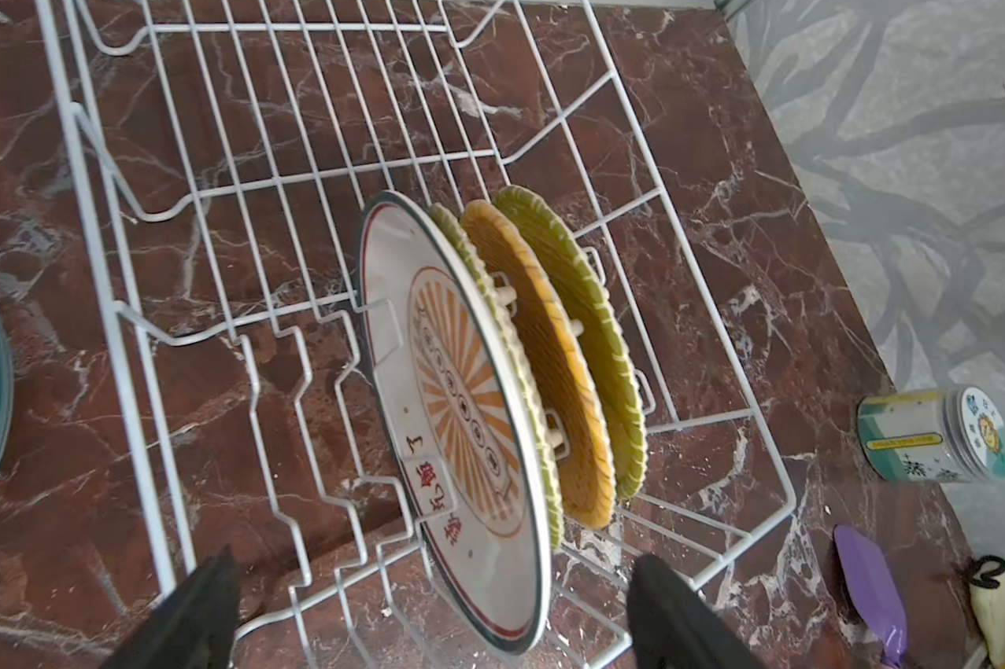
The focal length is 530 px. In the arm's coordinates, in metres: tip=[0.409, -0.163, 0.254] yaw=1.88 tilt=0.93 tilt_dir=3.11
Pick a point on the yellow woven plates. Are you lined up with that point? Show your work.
Yellow woven plates: pixel (562, 370)
Spot straight below the gripper: (256, 538)
Gap right in the picture: about 0.098 m
Gap up in the picture: about 0.064 m
Picture right, in the arm's axes = (cos(yaw), sin(yaw)) = (cos(1.88), sin(1.88)) = (-0.304, 0.953)
Picture up, in the arm's axes = (-sin(yaw), cos(yaw)) = (-0.953, -0.304)
Move = gap right * picture right + gap up * picture up = 0.098 * (-0.304, 0.953) + 0.064 * (-0.953, -0.304) = (-0.091, 0.074) m
Goal = tip + move = (0.409, -0.163) + (-0.091, 0.074) = (0.318, -0.089) m
Distance to move = sqrt((-0.091)^2 + 0.074^2) = 0.117 m
Lined up (within 0.02 m)? 0.117 >= 0.02, so no
